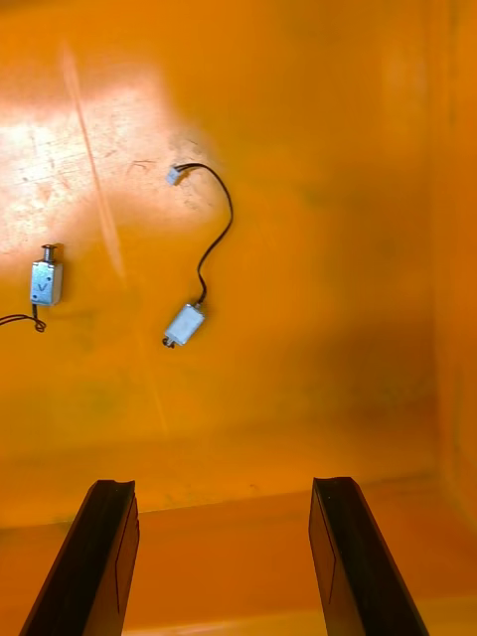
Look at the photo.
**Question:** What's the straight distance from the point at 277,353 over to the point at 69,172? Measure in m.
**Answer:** 0.133 metres

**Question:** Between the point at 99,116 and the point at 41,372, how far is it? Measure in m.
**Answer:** 0.134 metres

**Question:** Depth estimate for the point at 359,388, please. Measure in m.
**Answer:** 0.209 metres

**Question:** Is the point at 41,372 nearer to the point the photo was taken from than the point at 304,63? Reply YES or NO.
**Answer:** NO

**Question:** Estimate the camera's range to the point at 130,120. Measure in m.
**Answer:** 0.171 metres

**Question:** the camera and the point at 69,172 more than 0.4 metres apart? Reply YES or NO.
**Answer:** NO

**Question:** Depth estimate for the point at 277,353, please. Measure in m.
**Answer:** 0.204 metres

